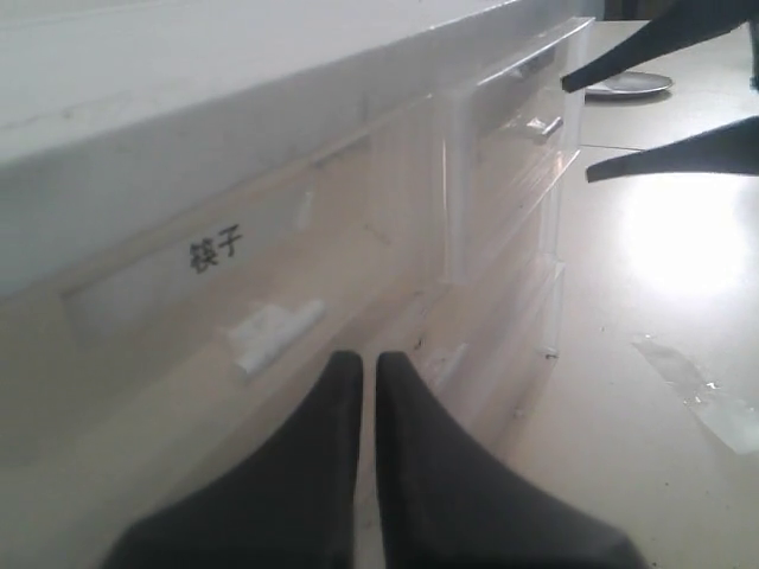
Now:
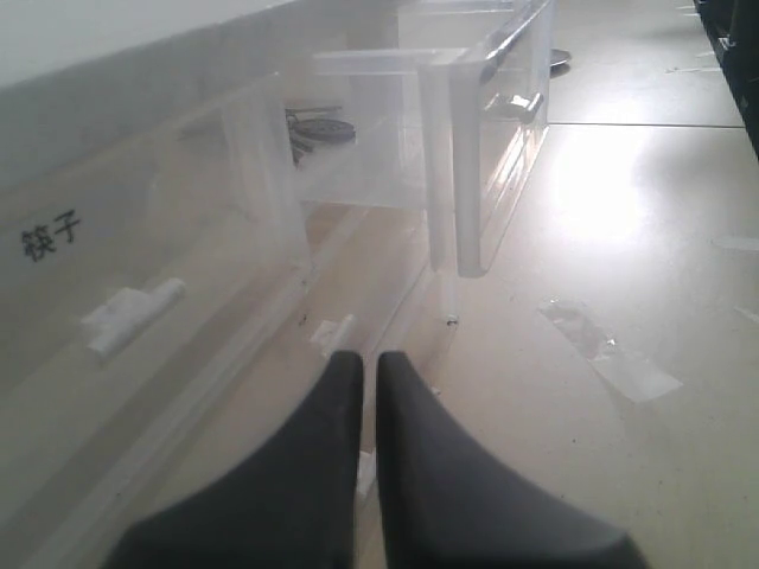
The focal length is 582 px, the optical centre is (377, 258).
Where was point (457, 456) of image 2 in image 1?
on the gripper
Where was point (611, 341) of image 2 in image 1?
[710, 385]
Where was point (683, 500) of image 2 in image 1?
out of view
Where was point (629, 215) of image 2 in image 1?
[733, 253]
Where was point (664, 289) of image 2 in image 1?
out of view
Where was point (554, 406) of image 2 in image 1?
[647, 446]
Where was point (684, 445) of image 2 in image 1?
out of view
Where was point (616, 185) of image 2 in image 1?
[719, 221]
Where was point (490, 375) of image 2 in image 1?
[579, 406]
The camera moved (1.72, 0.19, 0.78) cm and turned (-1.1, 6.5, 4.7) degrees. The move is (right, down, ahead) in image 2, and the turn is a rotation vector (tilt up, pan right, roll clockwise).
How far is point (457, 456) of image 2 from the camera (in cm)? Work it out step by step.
Same point in image 1: it moves with the camera, so can't triangulate
Depth ≈ 7.7 cm
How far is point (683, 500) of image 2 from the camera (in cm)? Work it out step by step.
Same point in image 1: out of view, so can't triangulate
Depth ≈ 25.9 cm
